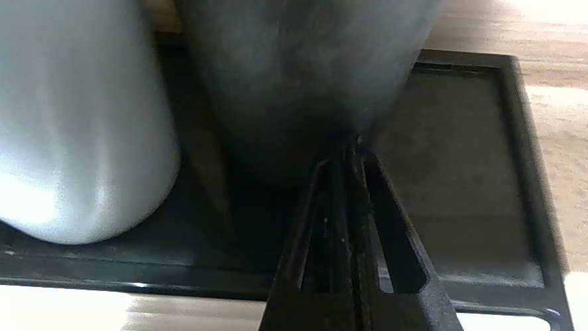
1. From where this photo was taken, how far away is point [486, 303]?
around 13.1 cm
2. If you stretched a string from point [447, 26] straight to point [477, 298], how long would it be?
around 11.8 cm
3. Is point [530, 165] located more distant from the camera compared to point [28, 104]? Yes or no?
yes
4. Quick one: point [447, 26] nearer the lens than point [176, 284]? Yes or no?
no
5. Please report the distance between the lens and point [477, 298].
around 13.2 cm
6. For this image, is point [533, 266] less than 30 cm away from the camera? Yes or no?
yes
